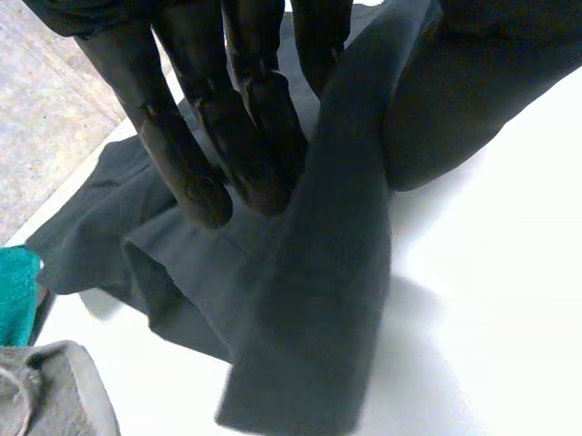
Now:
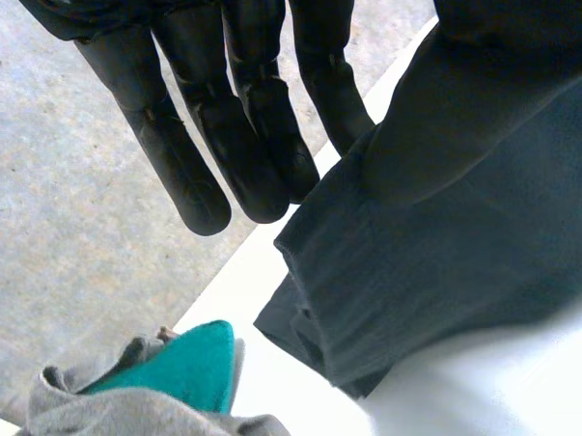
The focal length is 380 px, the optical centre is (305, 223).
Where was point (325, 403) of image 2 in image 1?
[135, 323]
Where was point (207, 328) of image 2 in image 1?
[2, 252]
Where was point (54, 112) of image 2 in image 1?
out of view
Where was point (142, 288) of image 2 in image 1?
out of view
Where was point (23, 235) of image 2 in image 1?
out of view
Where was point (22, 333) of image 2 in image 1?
out of view
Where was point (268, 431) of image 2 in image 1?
[69, 360]
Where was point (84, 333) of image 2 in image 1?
out of view
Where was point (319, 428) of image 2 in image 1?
[125, 350]
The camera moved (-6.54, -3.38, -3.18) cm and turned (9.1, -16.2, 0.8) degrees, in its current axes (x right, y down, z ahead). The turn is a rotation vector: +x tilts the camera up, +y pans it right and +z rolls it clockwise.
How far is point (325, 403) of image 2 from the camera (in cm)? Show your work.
Match in image 1: (135, 323)
Lens distortion: small
With the camera's turn undone = (135, 323) rotated by (-9.1, 16.2, -0.8) degrees = (249, 382)
Disparity in x = 249 - 325 = -76 px
Pixels from centre = 249 - 305 = -56 px
Depth = (focal length * move right - pixels from centre * move ahead) / disparity = (380 * (-6.54) - (-56) * (-3.18)) / (-76) = (-2485.2 - 178.08) / (-76) = -2663.28 / (-76) = 35.0 cm
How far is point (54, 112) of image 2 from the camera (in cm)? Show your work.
Match in image 1: out of view, so can't triangulate
Estimated depth ~ 61.1 cm
